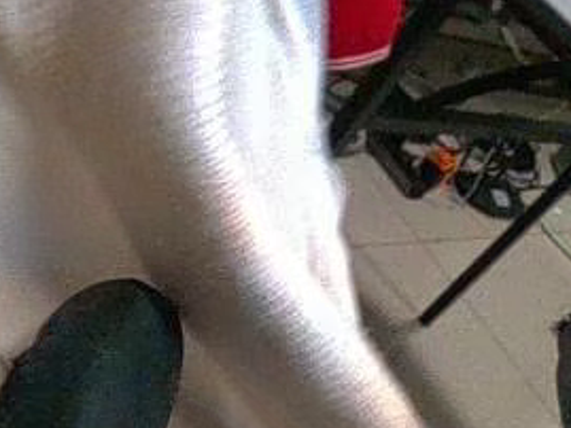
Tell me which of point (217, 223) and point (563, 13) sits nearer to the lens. point (217, 223)
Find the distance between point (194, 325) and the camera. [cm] 9.9
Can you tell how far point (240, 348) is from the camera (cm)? 9.5
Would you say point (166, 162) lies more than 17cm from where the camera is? No
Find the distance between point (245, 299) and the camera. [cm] 9.3
